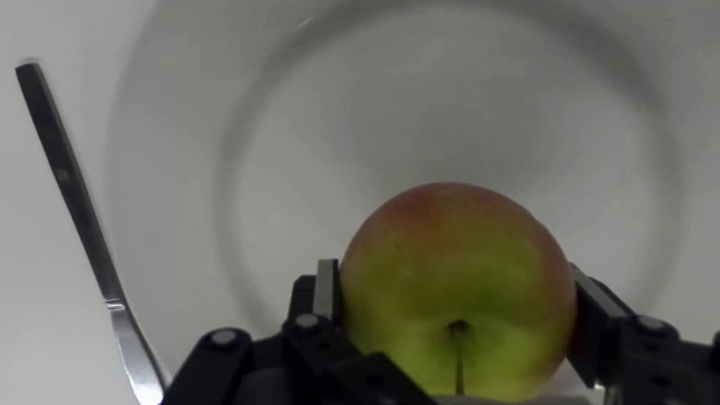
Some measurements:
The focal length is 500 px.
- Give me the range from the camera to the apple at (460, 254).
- 13.0 cm
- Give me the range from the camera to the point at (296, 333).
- 11.5 cm
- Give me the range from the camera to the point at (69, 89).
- 21.1 cm
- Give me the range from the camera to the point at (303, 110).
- 19.4 cm
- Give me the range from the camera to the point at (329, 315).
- 12.7 cm
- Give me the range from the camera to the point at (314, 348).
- 10.8 cm
